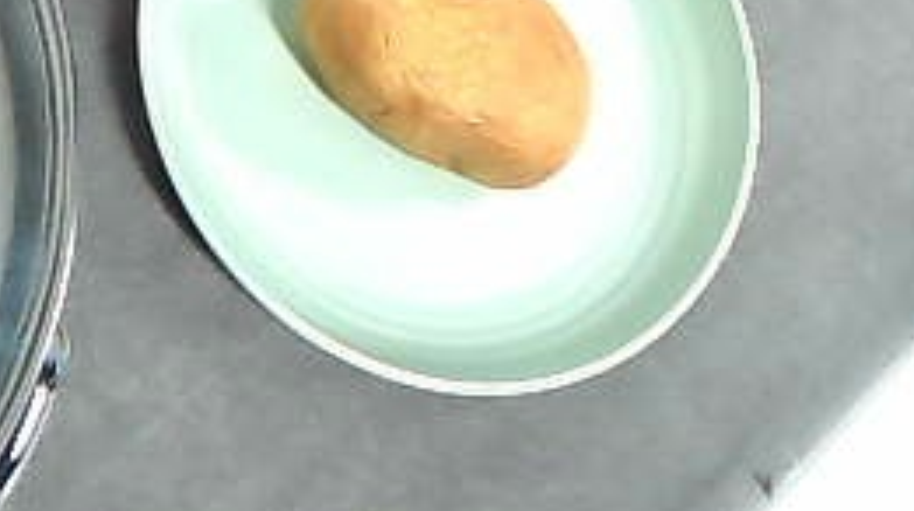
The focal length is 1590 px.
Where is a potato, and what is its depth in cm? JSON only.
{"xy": [439, 50], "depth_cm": 45.4}
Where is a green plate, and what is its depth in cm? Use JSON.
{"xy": [446, 285], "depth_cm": 48.8}
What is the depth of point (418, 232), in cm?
49.1
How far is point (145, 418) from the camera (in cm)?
45.0
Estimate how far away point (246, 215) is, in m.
0.471
